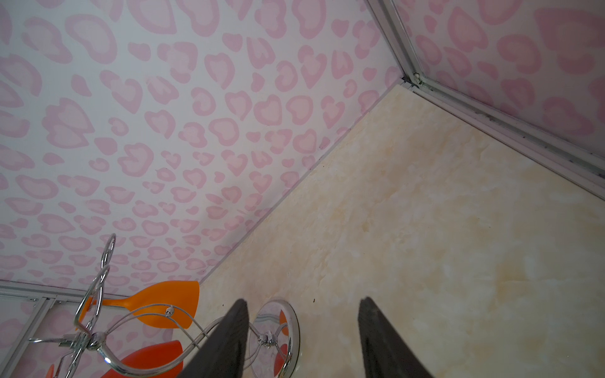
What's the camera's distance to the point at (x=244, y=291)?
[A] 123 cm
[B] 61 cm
[B] 61 cm
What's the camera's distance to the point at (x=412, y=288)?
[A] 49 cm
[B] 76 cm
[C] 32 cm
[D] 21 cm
[C] 32 cm
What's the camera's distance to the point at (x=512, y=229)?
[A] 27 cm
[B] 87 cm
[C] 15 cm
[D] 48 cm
[A] 27 cm
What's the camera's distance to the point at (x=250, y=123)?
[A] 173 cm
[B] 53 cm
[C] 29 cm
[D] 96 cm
[B] 53 cm
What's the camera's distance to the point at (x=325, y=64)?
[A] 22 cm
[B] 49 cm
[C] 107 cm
[B] 49 cm
